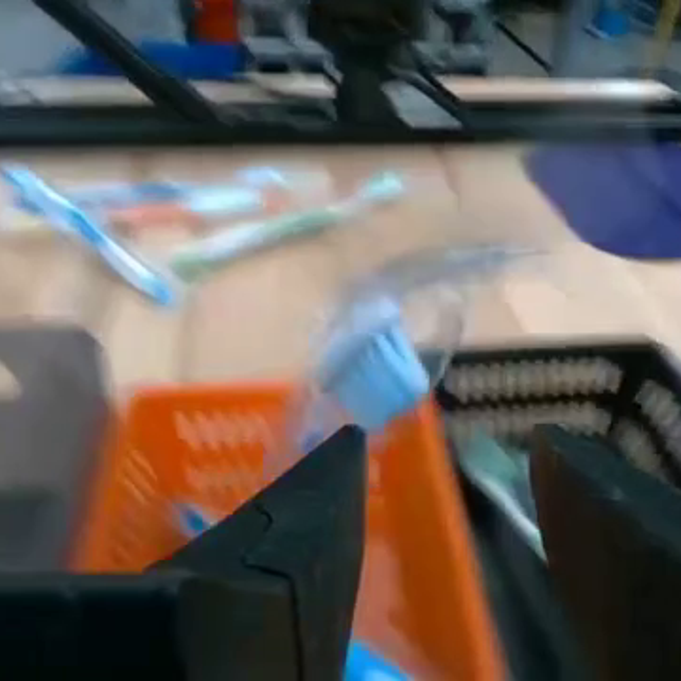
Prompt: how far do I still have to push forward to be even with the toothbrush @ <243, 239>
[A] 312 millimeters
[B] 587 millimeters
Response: A

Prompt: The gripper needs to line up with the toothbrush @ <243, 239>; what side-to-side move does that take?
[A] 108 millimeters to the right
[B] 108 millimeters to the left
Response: B

